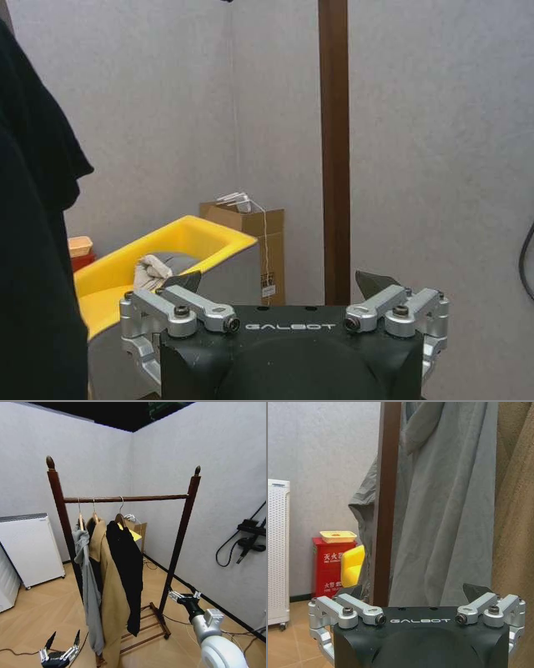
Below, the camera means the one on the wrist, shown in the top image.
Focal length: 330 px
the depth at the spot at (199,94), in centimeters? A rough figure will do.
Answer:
roughly 156cm
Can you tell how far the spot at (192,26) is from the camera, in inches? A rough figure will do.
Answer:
roughly 59in
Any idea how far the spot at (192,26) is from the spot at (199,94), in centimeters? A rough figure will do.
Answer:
roughly 31cm
